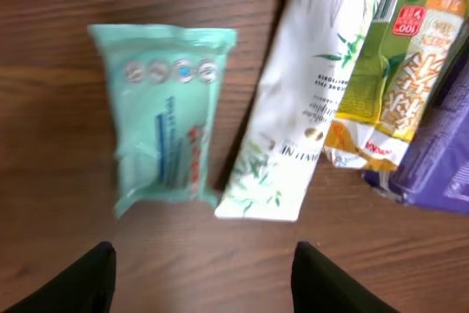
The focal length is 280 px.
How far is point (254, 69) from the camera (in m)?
0.205
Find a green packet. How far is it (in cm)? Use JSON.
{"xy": [164, 59], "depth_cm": 17.4}
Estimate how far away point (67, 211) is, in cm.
22.8
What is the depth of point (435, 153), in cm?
18.2
